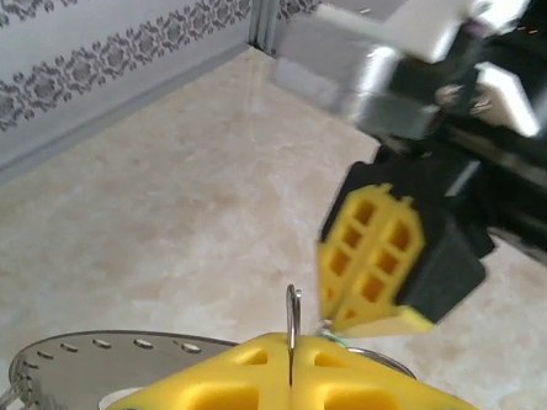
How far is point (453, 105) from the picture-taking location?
131 mm

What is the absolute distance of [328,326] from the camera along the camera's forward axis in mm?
201

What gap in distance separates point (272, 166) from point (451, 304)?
0.52m

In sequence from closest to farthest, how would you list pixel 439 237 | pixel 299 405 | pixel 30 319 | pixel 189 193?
1. pixel 299 405
2. pixel 439 237
3. pixel 30 319
4. pixel 189 193

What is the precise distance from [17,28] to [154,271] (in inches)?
13.08

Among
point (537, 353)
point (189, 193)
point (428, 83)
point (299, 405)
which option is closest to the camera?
point (299, 405)

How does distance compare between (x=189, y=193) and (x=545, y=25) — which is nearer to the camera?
(x=545, y=25)

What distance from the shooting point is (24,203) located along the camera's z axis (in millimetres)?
600

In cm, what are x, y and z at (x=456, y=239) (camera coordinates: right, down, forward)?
(6.4, 1.2, 16.8)

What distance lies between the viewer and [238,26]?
0.92 meters

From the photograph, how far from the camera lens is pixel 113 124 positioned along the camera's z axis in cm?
72.0

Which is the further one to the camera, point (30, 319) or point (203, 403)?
point (30, 319)

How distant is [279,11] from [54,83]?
46.6 centimetres

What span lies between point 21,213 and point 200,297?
0.801 feet

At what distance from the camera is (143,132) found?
71.7cm

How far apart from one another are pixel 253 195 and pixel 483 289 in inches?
12.62

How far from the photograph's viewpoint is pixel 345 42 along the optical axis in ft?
0.43

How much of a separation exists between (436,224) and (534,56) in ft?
0.25

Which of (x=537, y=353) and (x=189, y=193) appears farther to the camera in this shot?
(x=189, y=193)

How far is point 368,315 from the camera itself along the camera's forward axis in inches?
7.29

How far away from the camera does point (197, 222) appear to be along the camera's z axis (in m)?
0.62

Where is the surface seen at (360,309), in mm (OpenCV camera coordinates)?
(34, 40, 188)

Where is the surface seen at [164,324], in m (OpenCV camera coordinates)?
(-0.114, 0.125, 0.519)
